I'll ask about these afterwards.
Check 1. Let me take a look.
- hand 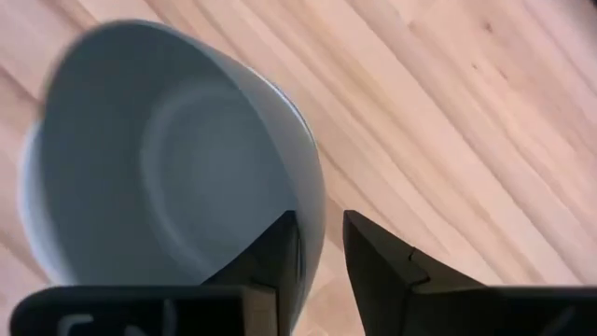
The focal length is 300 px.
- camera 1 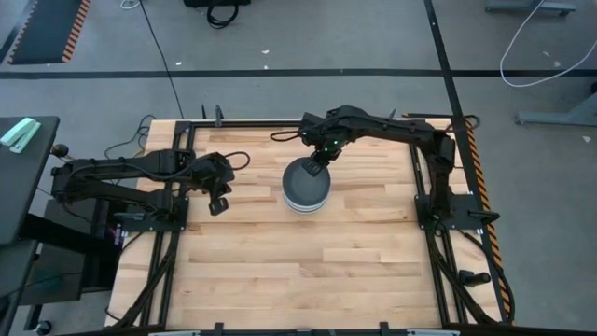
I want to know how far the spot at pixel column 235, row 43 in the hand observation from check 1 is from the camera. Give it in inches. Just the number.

10.1

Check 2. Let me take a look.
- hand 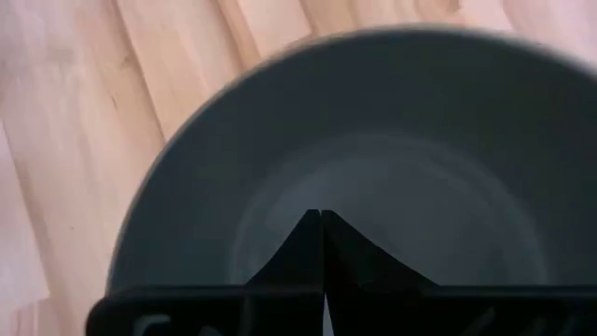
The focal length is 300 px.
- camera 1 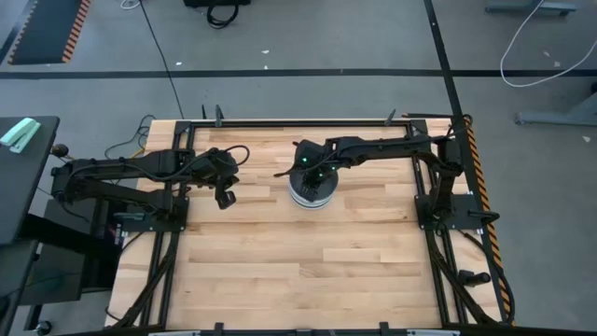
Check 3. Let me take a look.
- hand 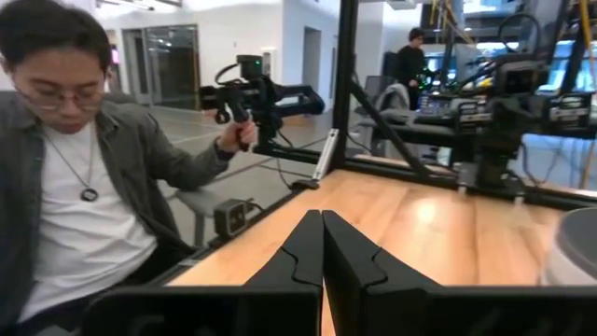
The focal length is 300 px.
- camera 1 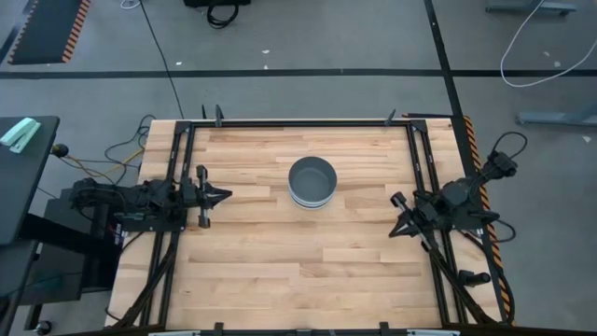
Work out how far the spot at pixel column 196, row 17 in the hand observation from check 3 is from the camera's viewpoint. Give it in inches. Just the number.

202.4

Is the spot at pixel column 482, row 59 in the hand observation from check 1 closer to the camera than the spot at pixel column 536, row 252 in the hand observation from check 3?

Yes.

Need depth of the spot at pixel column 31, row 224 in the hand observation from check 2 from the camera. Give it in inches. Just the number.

9.9

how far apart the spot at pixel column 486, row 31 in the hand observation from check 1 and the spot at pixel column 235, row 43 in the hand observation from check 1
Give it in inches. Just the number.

8.1

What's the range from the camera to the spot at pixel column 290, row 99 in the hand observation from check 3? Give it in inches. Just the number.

40.6

